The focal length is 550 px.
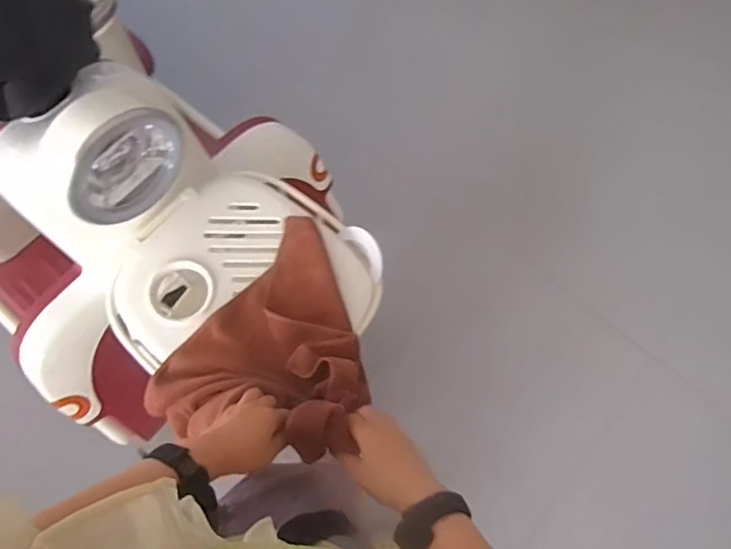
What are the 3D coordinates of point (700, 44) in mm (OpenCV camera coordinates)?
(933, -640, 1537)

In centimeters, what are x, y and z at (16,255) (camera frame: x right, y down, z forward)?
(-79.6, -4.3, 125.9)

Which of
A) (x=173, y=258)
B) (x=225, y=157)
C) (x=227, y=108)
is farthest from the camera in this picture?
(x=227, y=108)

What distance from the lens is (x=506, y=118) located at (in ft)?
5.899

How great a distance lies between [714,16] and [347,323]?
1.478 metres

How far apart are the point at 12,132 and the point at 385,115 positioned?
1.274m

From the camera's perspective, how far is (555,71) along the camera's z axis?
1.714 meters

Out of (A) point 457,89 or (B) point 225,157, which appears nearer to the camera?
(B) point 225,157

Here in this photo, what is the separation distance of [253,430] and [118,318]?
313mm

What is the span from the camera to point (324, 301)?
71.4cm

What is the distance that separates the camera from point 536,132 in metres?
1.783

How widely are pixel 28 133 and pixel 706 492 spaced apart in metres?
1.732

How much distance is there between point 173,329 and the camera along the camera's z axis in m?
0.735

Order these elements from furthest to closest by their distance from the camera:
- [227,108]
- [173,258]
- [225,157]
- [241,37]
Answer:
1. [227,108]
2. [241,37]
3. [225,157]
4. [173,258]

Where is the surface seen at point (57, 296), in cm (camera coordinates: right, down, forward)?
(-47.2, 3.4, 84.6)

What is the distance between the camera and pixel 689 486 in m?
1.508

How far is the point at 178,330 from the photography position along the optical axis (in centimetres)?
73.4

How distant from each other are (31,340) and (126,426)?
233 millimetres

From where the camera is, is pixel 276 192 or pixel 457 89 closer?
pixel 276 192

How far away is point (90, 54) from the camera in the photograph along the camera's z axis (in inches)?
29.51

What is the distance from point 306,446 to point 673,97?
155.0 centimetres

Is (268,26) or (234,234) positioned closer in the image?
(234,234)

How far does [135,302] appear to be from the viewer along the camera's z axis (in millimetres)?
755
